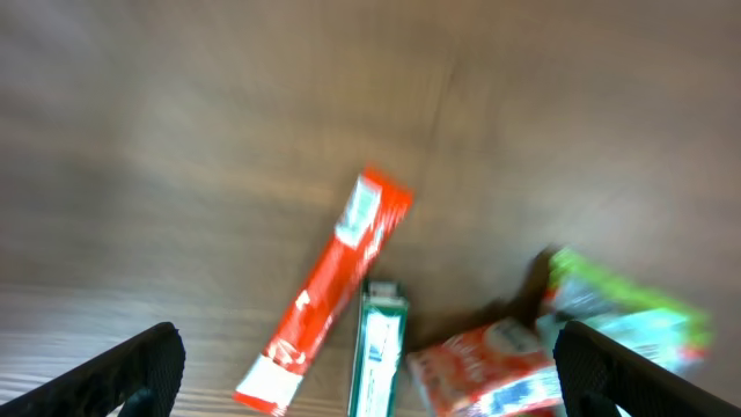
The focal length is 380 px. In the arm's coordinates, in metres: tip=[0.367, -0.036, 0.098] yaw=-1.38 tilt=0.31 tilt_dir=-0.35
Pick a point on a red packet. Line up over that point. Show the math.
Red packet: at (379, 203)
Spot straight below the gripper: (334, 228)
Gap right in the picture ≈ 0.025 m
Gap up in the picture ≈ 0.014 m
Picture right, in the arm's axes = (cos(yaw), sin(yaw)) = (cos(-1.38), sin(-1.38)) = (0.190, -0.982)
Picture up, in the arm's axes = (-sin(yaw), cos(yaw)) = (0.982, 0.190)
Move = gap right × picture right + gap up × picture up = 0.025 × (0.190, -0.982) + 0.014 × (0.982, 0.190) = (0.018, -0.022) m
New position = tip + move = (0.367, -0.036) + (0.018, -0.022) = (0.385, -0.058) m
Distance to move = √(0.018² + (-0.022)²) = 0.028 m
Lined up before moving (within 0.02 m)? 0.028 ≥ 0.02, so no
